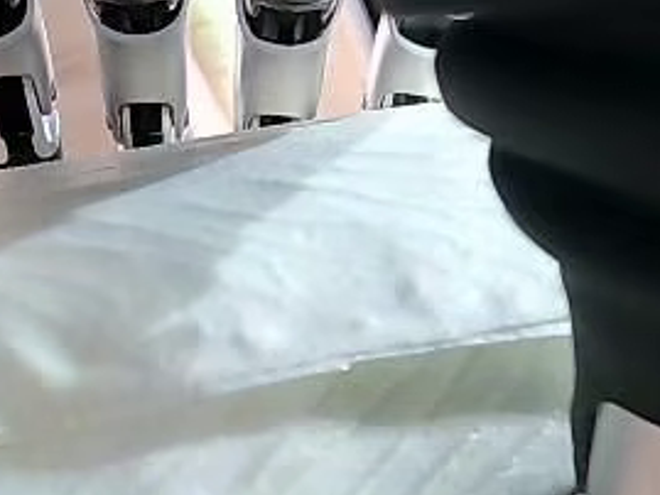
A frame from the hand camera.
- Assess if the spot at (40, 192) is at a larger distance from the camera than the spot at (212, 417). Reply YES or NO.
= YES.
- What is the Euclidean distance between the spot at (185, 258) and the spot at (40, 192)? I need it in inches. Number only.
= 1.1
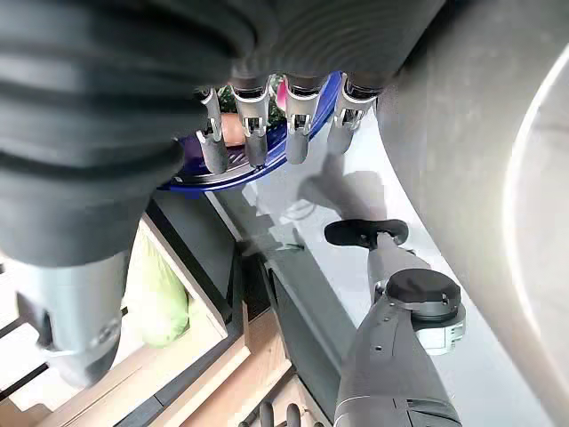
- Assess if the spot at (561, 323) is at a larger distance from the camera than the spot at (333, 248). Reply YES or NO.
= NO.
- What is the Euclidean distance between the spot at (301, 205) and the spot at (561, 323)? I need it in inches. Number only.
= 25.5
